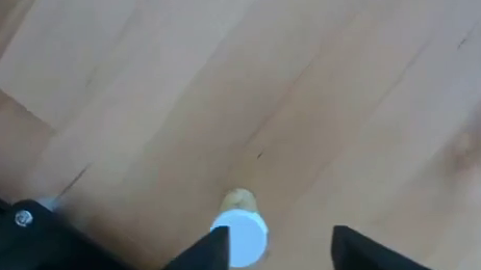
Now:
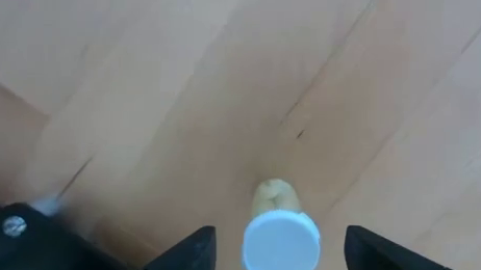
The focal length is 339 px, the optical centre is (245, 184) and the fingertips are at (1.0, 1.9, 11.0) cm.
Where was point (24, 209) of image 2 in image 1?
[32, 204]
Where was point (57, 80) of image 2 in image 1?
[64, 102]
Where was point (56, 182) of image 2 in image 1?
[58, 184]
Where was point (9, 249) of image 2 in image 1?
[16, 238]
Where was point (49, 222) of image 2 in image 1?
[52, 217]
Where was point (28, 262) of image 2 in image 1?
[32, 249]
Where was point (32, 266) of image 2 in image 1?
[36, 253]
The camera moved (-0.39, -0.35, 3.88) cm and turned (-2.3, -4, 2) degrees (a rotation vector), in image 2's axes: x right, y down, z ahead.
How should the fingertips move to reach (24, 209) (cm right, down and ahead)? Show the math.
Same point in image 1: (32, 204)
Lens distortion: small
Without the rotation = (32, 204) rotated by (2.3, 4, -2) degrees = (65, 197)
Parallax in x = 65 − 24 = 41 px
Pixels from centre = 65 − 245 = -180 px
Depth = (focal length × move right − pixels from centre × move ahead) ÷ parallax = (339 × (-0.39) − (-180) × 3.88) ÷ 41 = (-132.21 − (-698.4)) ÷ 41 = 566.19 ÷ 41 = 13.8 cm
Right of the camera = (x − centre x) × depth ÷ focal length = (24 − 245) × 13.8 ÷ 339 = -9.0 cm
Down from the camera = (y − centre y) × depth ÷ focal length = (209 − 184) × 13.8 ÷ 339 = 1.0 cm
Offset = (right, down, depth) − fingertips = (-9.0, 1.0, 13.8) − (1.0, 1.9, 11.0) = (-10.0, -0.9, 2.8) cm
Is that point where the fingertips would close? no
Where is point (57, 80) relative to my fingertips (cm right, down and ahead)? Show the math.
Same point in image 1: (64, 102)
Lens distortion: small
Without the rotation = (64, 102) rotated by (2.3, 4, -2) degrees = (89, 96)
Parallax in x = 89 − 57 = 32 px
Pixels from centre = 89 − 245 = -156 px
Depth = (focal length × move right − pixels from centre × move ahead) ÷ parallax = (339 × (-0.39) − (-156) × 3.88) ÷ 32 = (-132.21 − (-605.28)) ÷ 32 = 473.07 ÷ 32 = 14.8 cm
Right of the camera = (x − centre x) × depth ÷ focal length = (57 − 245) × 14.8 ÷ 339 = -8.2 cm
Down from the camera = (y − centre y) × depth ÷ focal length = (80 − 184) × 14.8 ÷ 339 = -4.5 cm
Offset = (right, down, depth) − fingertips = (-8.2, -4.5, 14.8) − (1.0, 1.9, 11.0) = (-9.2, -6.4, 3.8) cm
Is that point where the fingertips would close? no
